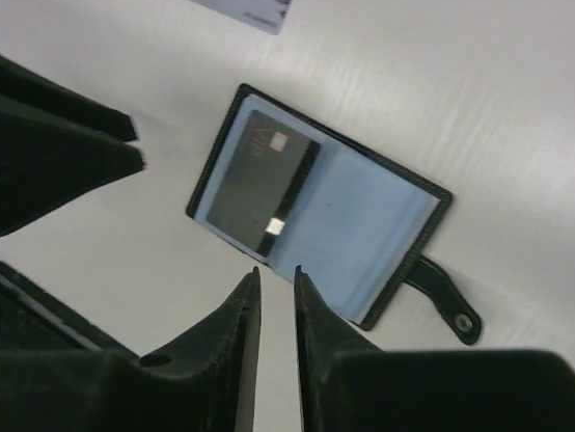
Prompt: From this vantage point, how far off is point x=80, y=110 (centimeters)? Round it. Reply in plain English.
Response: Judging by eye, point x=80, y=110 is 20 cm from the camera.

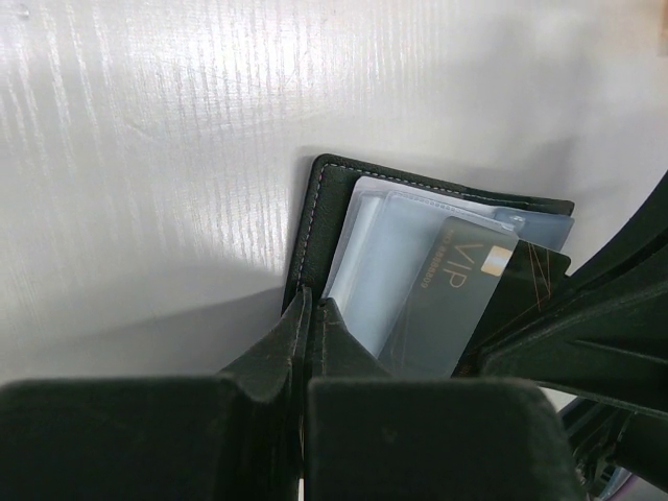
Prompt: From this vantage point, how far off is point x=362, y=300 (centimeters)? Round it. Reply in plain English.
Response: Judging by eye, point x=362, y=300 is 15 cm from the camera.

